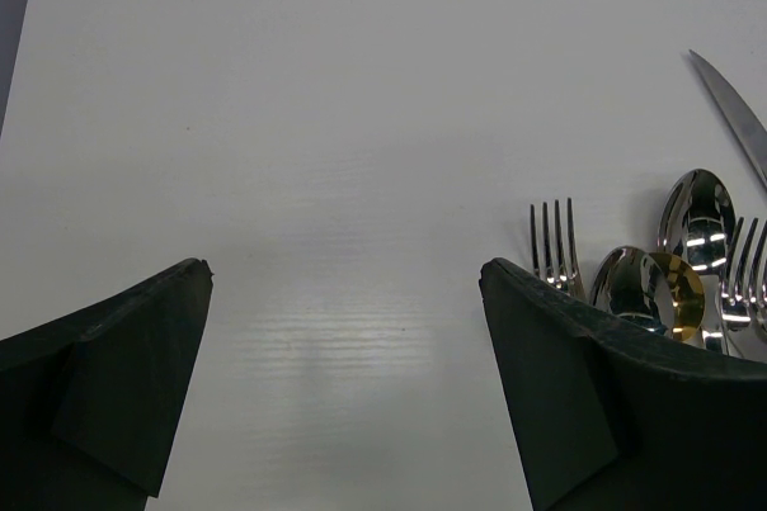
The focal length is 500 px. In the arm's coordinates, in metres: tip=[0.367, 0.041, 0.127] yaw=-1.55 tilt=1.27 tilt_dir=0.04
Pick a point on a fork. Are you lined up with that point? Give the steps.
Fork: pixel (561, 273)
Going straight down, the gripper lands at: (366, 327)
Error right in the image ≈ 0.103 m
Error up in the image ≈ 0.026 m
Image right, in the arm's axes = (cos(yaw), sin(yaw)) = (cos(-1.55), sin(-1.55)) = (0.021, -1.000)
Image up, in the arm's axes = (-sin(yaw), cos(yaw)) = (1.000, 0.021)
Move = error right × image right + error up × image up = 0.103 × (0.021, -1.000) + 0.026 × (1.000, 0.021) = (0.028, -0.102) m
Target = tip + move = (0.367, 0.041) + (0.028, -0.102) = (0.395, -0.061) m
Length of the move = √(0.028² + (-0.102)²) = 0.106 m
Lined up (within 0.02 m)? 0.106 ≥ 0.02, so no
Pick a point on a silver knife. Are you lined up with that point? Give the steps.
Silver knife: pixel (739, 117)
Going straight down, the gripper lands at: (366, 327)
Error right in the image ≈ 0.215 m
Error up in the image ≈ 0.114 m
Image right, in the arm's axes = (cos(yaw), sin(yaw)) = (cos(-1.55), sin(-1.55)) = (0.021, -1.000)
Image up, in the arm's axes = (-sin(yaw), cos(yaw)) = (1.000, 0.021)
Move = error right × image right + error up × image up = 0.215 × (0.021, -1.000) + 0.114 × (1.000, 0.021) = (0.119, -0.213) m
Target = tip + move = (0.367, 0.041) + (0.119, -0.213) = (0.486, -0.172) m
Length of the move = √(0.119² + (-0.213)²) = 0.244 m
Lined up (within 0.02 m)? 0.244 ≥ 0.02, so no
